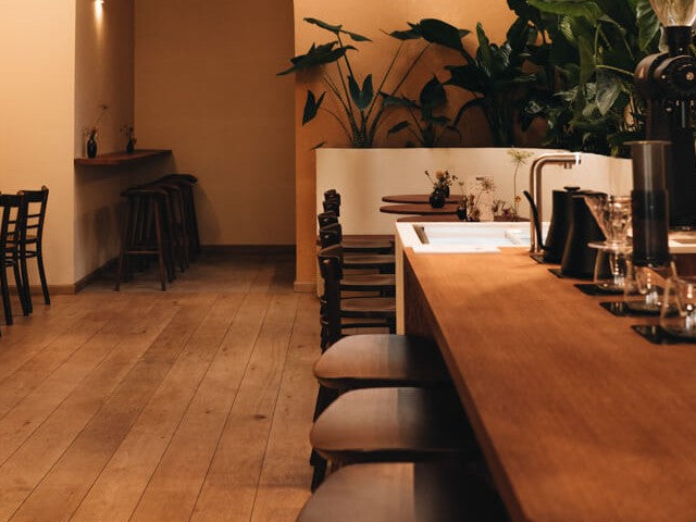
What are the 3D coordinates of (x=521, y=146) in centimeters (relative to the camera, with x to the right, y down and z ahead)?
(142, -94, 778)

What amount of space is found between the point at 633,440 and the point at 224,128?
32.5 feet

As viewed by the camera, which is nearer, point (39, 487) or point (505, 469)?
point (505, 469)

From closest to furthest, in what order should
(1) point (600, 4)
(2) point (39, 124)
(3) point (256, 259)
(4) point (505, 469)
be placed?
(4) point (505, 469) < (1) point (600, 4) < (2) point (39, 124) < (3) point (256, 259)

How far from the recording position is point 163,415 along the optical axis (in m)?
4.17

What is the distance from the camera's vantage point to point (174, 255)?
365 inches

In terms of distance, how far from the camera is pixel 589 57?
197 inches

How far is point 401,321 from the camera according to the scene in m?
3.30

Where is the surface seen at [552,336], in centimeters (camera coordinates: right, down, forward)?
(33, 12, 156)

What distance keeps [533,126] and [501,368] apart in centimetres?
672

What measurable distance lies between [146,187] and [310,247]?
1.64 metres

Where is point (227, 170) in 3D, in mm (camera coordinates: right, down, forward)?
(-1378, -1041, 10685)

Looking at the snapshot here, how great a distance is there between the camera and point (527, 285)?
2.09 meters

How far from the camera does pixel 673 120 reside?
9.41ft

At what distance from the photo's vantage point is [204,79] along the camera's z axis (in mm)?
10525

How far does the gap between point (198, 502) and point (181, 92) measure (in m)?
7.96

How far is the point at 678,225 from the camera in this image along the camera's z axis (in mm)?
2835

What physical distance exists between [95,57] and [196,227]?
2741 mm

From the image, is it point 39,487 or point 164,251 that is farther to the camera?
point 164,251

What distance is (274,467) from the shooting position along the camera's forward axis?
11.5ft

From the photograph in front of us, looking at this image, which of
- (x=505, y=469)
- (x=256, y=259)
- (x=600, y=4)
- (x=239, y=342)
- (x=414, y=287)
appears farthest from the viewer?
(x=256, y=259)

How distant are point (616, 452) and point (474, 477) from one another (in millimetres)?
614

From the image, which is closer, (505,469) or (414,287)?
(505,469)
